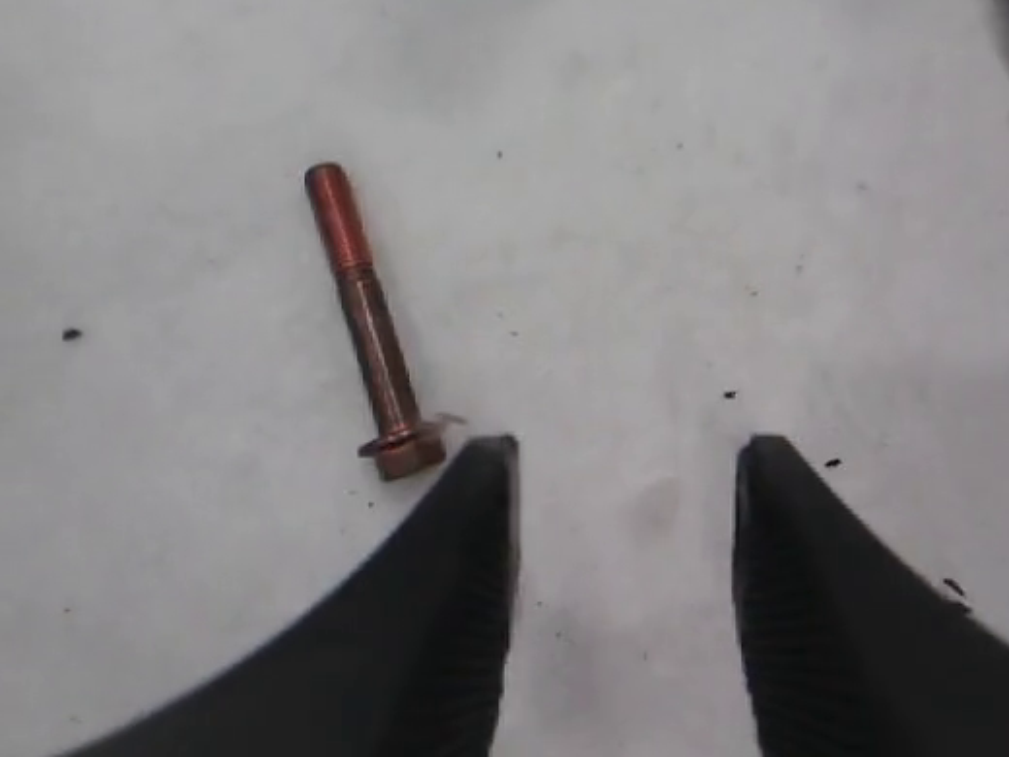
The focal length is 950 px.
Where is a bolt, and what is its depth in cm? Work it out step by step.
Position in the image: (408, 445)
Edges: (348, 180), (407, 475)
Size in pixels = sqrt((407 - 348)^2 + (475 - 180)^2) = 301 px
True size ≈ 6.8 cm
Depth = focal length * true size / size in pixels = 950 * 6.8 / 301 = 21.5 cm
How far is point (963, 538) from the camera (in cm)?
23.1
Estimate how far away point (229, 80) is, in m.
0.22
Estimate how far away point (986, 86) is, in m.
0.25
